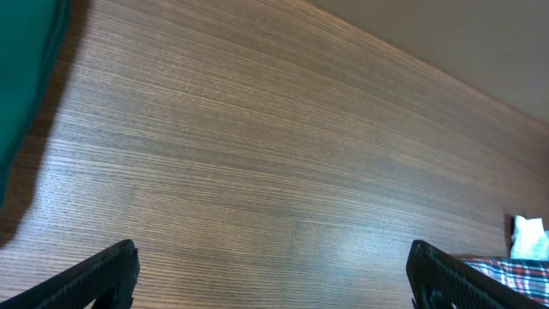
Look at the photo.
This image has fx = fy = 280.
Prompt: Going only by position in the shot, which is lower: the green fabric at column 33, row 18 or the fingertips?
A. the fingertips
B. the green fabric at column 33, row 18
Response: A. the fingertips

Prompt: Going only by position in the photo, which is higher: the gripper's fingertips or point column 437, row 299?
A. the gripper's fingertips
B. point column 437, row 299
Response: A. the gripper's fingertips

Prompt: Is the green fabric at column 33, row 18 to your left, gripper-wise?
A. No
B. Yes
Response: B. Yes

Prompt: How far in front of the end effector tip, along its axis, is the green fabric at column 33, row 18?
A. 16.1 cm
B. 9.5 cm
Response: A. 16.1 cm

